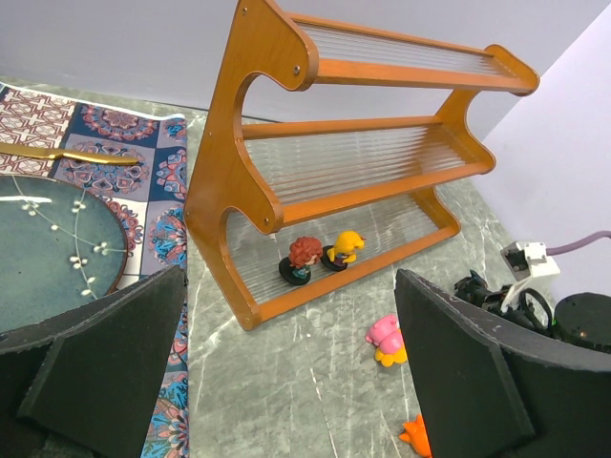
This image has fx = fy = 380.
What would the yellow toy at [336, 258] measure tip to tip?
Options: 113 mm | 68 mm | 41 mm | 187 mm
68 mm
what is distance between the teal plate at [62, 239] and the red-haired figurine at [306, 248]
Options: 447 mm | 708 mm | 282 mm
282 mm
